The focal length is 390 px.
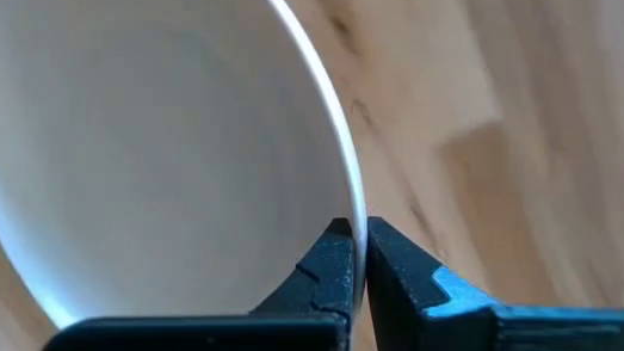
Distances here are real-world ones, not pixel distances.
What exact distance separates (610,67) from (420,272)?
0.168 m

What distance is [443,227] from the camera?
0.201 metres

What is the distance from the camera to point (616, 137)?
0.181 meters

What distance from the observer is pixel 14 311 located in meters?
0.232

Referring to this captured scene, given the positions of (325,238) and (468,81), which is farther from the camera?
(468,81)

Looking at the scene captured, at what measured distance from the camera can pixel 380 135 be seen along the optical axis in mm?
186

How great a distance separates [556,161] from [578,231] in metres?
0.042

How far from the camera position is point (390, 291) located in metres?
0.075

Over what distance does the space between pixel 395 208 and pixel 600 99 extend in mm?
109

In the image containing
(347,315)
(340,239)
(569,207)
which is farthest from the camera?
(569,207)

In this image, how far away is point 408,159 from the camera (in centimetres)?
18.9

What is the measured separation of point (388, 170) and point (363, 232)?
10.3 cm

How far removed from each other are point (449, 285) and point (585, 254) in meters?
0.185

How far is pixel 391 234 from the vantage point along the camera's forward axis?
0.090 meters

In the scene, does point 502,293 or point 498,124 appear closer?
point 498,124

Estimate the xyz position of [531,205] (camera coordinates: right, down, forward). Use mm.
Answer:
(113, 16, 195)

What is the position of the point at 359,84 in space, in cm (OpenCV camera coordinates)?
(2.2, -4.2, 17.8)

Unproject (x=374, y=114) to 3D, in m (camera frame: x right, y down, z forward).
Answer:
(0.030, -0.029, 0.182)

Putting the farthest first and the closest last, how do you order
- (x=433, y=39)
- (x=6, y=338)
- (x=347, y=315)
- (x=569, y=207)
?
(x=6, y=338), (x=569, y=207), (x=433, y=39), (x=347, y=315)

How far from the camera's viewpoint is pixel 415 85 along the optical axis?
177 mm

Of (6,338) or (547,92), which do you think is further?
(6,338)

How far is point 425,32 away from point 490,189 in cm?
8.4

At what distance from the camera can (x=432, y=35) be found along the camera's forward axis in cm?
17.0
